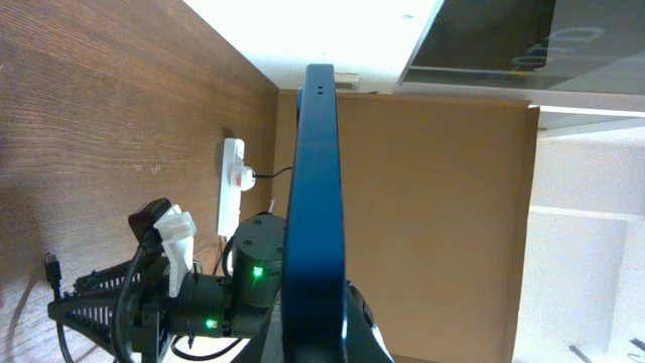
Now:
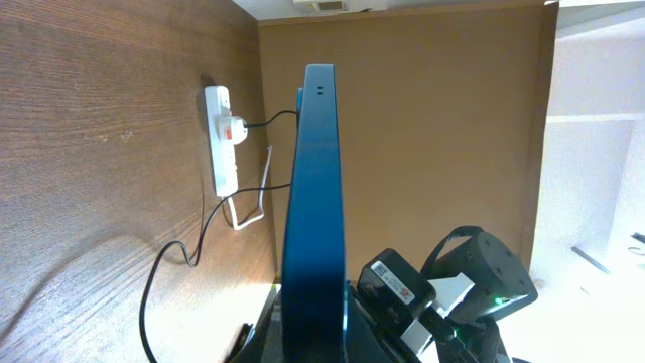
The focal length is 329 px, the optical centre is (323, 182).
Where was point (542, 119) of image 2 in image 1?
[525, 207]
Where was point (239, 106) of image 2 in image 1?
[251, 158]
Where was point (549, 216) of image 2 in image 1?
[544, 308]
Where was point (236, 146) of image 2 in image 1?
[242, 192]
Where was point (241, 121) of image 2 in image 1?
[251, 171]
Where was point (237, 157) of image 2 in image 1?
[241, 203]
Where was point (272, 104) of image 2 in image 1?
[280, 160]
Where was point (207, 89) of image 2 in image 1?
[226, 140]
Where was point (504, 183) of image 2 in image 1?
[488, 262]
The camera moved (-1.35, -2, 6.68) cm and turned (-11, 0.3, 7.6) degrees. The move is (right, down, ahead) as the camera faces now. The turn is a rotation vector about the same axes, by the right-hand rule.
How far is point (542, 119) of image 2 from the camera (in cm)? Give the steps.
Match in image 1: (525, 207)
Lens distortion: small
Without the rotation = (525, 207) rotated by (11, -0.3, -7.6) degrees = (522, 117)
Shift in x = 522 − 542 = -20 px
Pixels from centre = 522 − 323 = 199 px
Depth = (focal length × move right − pixels from centre × move ahead) ÷ shift = (329 × (-1.35) − 199 × 6.68) ÷ (-20) = (-444.15 − 1329.32) ÷ (-20) = -1773.47 ÷ (-20) = 88.7 cm
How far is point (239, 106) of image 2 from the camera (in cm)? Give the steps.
Match in image 1: (251, 158)
Lens distortion: small
Without the rotation = (251, 158) rotated by (11, -0.3, -7.6) degrees = (240, 103)
Shift in y = 103 − 106 = -3 px, too small to triangulate
Depth by eye ≈ 76.9 cm
